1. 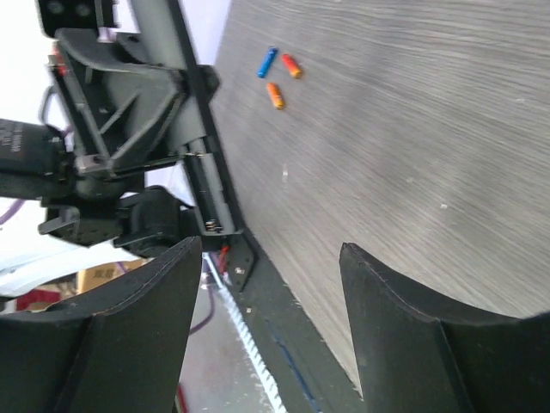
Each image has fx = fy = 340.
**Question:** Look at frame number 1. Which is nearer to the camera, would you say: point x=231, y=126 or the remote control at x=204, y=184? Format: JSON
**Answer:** {"value": "remote control at x=204, y=184"}

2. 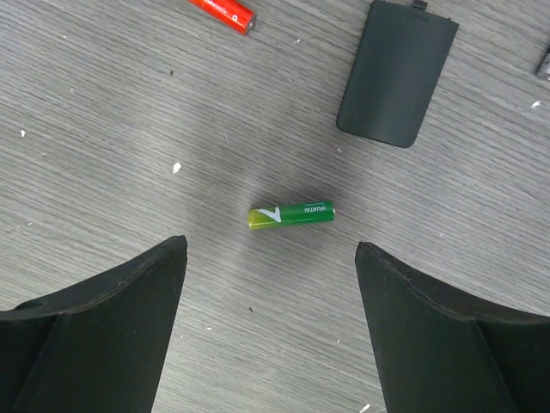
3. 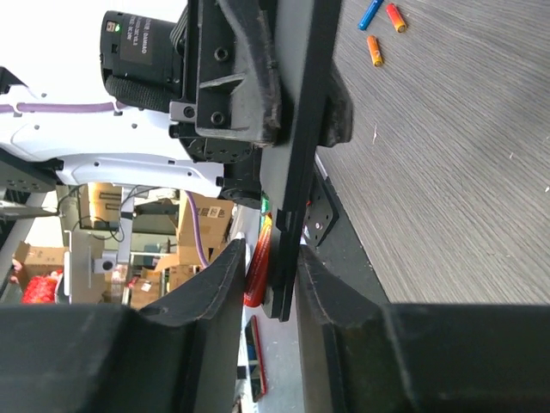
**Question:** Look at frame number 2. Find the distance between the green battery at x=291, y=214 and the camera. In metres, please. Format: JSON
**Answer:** {"value_m": 0.16}

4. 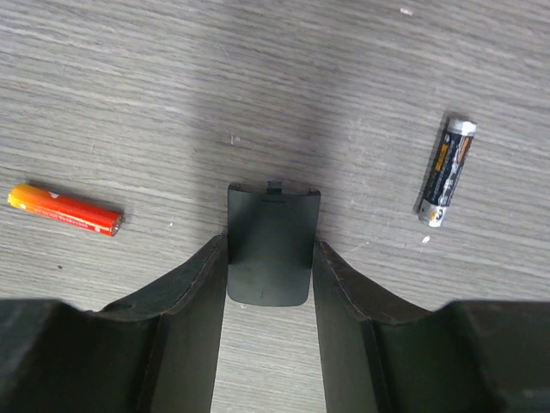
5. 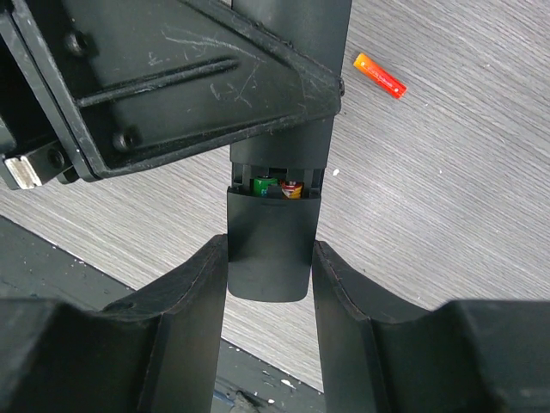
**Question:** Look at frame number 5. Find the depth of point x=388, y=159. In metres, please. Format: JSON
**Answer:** {"value_m": 0.26}

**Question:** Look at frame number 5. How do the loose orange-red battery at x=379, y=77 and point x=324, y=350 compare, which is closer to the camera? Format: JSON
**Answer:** {"value": "point x=324, y=350"}

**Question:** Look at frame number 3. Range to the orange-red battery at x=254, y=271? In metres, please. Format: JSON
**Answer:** {"value_m": 0.13}

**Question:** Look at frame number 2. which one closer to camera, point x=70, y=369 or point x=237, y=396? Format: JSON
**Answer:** {"value": "point x=70, y=369"}

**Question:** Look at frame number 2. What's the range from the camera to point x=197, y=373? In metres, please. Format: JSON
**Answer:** {"value_m": 0.21}

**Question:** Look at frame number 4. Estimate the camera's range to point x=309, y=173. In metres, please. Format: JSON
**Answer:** {"value_m": 0.14}

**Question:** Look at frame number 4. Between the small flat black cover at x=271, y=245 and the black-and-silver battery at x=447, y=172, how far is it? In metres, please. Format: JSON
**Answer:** {"value_m": 0.07}

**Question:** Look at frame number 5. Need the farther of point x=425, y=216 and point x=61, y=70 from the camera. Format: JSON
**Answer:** {"value": "point x=425, y=216"}

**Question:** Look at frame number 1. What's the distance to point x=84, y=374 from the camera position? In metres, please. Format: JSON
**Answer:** {"value_m": 0.06}

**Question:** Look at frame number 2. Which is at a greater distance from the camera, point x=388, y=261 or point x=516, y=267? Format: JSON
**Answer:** {"value": "point x=516, y=267"}

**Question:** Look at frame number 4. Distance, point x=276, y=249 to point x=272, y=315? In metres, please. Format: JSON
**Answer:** {"value_m": 0.04}

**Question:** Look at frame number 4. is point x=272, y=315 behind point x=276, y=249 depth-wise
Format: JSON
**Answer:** {"value": true}

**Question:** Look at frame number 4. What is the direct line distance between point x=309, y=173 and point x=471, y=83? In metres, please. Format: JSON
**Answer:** {"value_m": 0.07}

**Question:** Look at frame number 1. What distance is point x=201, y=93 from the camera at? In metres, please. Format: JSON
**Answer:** {"value_m": 0.17}

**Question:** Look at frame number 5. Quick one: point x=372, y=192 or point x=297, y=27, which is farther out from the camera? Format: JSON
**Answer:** {"value": "point x=372, y=192"}

